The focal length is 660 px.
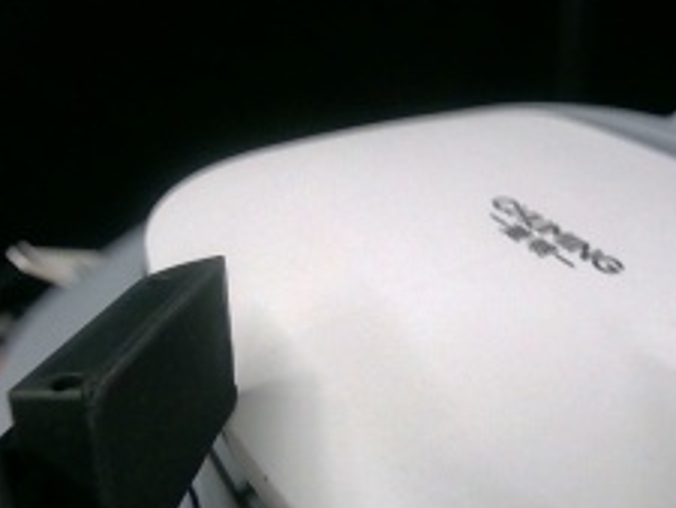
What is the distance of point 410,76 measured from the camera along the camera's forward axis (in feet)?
4.57

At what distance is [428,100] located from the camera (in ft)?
4.79

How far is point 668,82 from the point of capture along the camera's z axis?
134.7cm

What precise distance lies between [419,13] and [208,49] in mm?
455

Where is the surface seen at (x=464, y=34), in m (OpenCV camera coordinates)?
(0.277, -0.480, 1.412)

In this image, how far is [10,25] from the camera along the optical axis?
0.98 metres

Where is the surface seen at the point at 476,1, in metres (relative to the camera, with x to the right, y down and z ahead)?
(0.298, -0.543, 1.386)

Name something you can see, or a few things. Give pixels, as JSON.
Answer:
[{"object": "white lid", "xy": [506, 299]}]

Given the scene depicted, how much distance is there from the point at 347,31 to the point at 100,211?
557 mm

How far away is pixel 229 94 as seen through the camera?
118.8cm

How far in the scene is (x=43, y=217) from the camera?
43.44 inches

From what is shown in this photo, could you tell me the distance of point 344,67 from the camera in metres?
1.29

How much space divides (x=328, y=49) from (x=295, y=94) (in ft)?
0.35

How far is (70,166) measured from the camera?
1.10m

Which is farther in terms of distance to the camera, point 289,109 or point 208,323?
point 289,109
